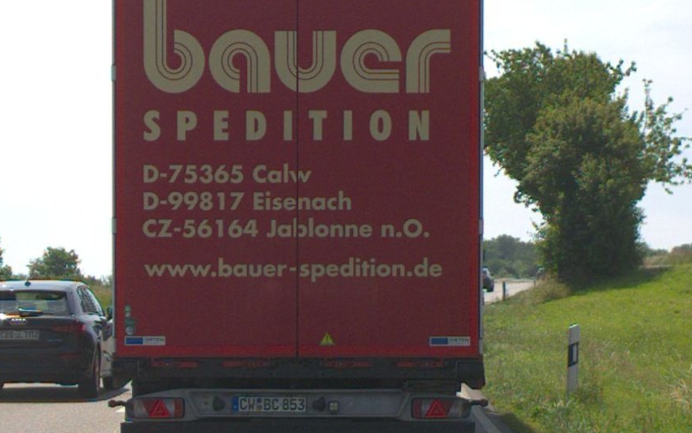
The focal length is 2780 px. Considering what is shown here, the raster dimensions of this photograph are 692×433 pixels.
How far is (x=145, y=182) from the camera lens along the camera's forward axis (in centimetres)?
1871

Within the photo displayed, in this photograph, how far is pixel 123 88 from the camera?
730 inches

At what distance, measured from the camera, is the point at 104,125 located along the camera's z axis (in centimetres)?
1831

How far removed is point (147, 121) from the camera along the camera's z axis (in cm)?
1843

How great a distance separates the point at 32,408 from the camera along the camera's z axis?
100ft

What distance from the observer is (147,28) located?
60.2 feet

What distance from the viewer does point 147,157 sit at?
1842cm
